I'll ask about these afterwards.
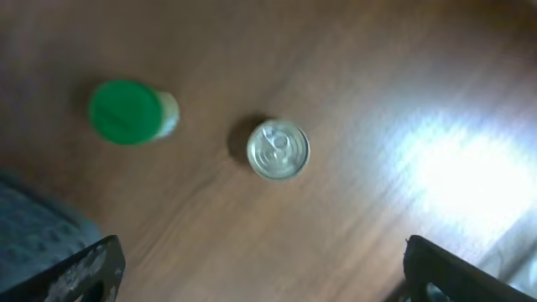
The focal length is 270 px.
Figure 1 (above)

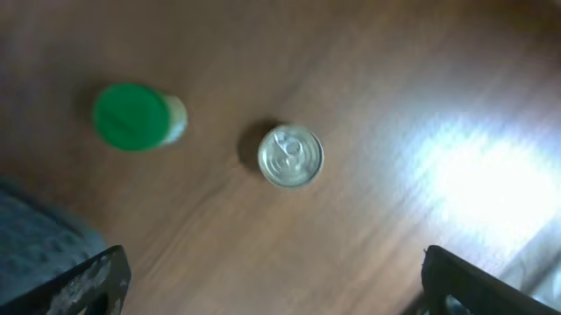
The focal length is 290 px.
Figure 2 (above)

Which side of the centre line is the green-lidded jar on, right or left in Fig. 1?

left

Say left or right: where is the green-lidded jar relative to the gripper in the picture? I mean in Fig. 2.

left

